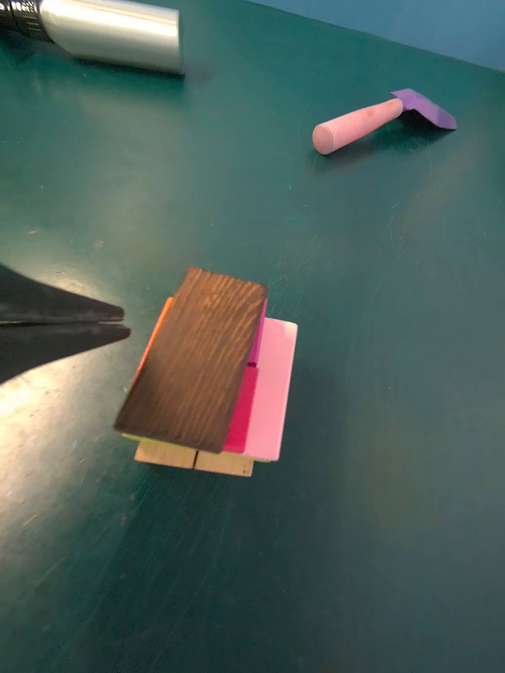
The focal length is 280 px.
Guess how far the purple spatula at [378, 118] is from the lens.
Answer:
approximately 25.5 centimeters
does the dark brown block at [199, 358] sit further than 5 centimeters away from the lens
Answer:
yes
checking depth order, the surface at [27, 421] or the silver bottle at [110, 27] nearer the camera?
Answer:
the surface at [27, 421]
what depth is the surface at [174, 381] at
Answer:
approximately 9.2 centimeters
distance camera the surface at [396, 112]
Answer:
approximately 26.5 centimeters
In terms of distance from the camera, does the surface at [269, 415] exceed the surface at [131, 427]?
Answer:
yes
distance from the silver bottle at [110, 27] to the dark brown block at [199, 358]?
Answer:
approximately 34.1 centimeters
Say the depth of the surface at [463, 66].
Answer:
approximately 39.8 centimeters
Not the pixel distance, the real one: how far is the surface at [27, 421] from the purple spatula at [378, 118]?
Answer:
approximately 35.2 centimeters
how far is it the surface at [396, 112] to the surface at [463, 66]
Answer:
approximately 29.8 centimeters
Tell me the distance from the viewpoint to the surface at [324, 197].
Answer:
approximately 23.8 centimeters
